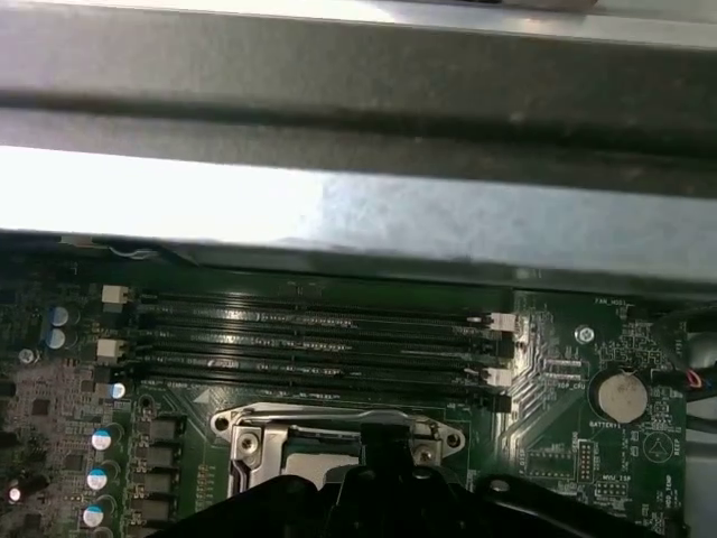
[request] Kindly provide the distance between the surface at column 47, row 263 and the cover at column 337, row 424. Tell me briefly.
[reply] Best guess: 0.137 metres.
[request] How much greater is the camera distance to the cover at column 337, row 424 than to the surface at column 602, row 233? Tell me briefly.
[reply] 0.141 metres more distance.
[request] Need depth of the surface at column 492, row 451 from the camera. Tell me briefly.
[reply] The surface at column 492, row 451 sits about 0.180 metres away.
